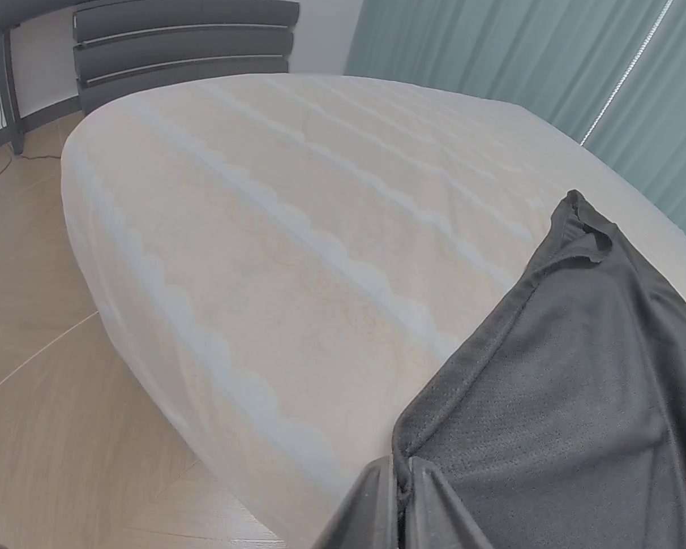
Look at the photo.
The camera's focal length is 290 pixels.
**Question:** Which would the camera see as farther away: the spot at pixel x=260, y=346 or the spot at pixel x=343, y=142?
**Answer:** spot at pixel x=343, y=142

**Question:** Which is nearest the camera out of the spot at pixel x=210, y=215 and the spot at pixel x=565, y=510?
**Answer:** spot at pixel x=565, y=510

**Question:** If I'm looking through this camera, how far away is the spot at pixel x=294, y=421 in centimeters? Roughly is fine. Just the number.
**Answer:** 10

**Question:** What's the depth to the spot at pixel x=361, y=244 in centimeters? Roughly is fine. Just the number.
**Answer:** 16

**Question:** Work out how far the spot at pixel x=167, y=166 is from the camera's viewpoint. (Unit: centimeters) Roughly is fine. Just the number.
**Answer:** 19

**Question:** Let me check the distance from the spot at pixel x=343, y=142 to the spot at pixel x=565, y=510. (Unit: centimeters) Roughly is fine. Just the number.
**Answer:** 30

